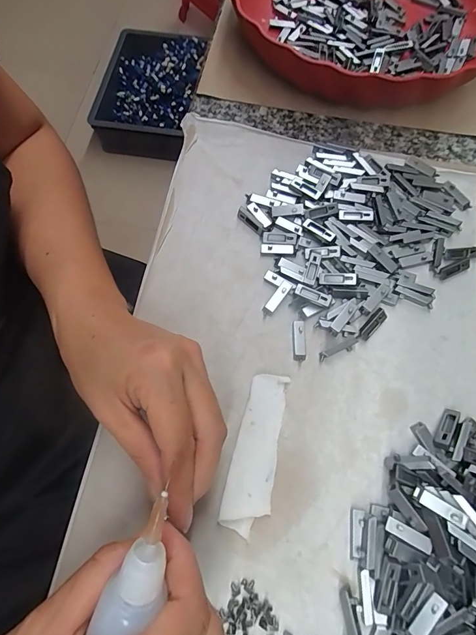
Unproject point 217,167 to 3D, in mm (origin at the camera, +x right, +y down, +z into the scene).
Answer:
(-17, -120, 286)

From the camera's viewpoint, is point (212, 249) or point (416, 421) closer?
point (416, 421)

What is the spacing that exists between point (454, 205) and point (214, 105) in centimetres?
20.7

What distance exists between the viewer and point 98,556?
0.152 meters

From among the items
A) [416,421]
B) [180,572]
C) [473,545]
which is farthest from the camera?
[416,421]

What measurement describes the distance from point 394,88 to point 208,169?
0.479 feet

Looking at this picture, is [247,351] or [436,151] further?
[436,151]

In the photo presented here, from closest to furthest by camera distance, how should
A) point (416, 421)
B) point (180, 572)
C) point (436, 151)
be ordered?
point (180, 572)
point (416, 421)
point (436, 151)

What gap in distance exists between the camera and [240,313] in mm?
246

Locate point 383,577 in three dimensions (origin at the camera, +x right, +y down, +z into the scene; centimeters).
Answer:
(7.3, 13.0, 19.1)

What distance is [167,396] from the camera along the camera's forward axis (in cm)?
16.7

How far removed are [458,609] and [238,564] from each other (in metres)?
0.109

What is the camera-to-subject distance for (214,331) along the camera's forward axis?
9.54 inches

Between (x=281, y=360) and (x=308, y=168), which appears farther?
(x=308, y=168)

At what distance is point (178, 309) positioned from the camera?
24.7cm

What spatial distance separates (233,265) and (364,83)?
160 millimetres

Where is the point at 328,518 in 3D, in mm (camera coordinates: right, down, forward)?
(50, 112, 210)

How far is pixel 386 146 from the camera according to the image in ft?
0.955

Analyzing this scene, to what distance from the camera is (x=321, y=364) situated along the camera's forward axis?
0.781ft

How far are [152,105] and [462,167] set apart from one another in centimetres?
108.3

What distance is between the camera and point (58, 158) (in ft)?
0.966

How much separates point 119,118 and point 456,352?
1.299m

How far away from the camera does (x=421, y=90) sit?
0.867 ft
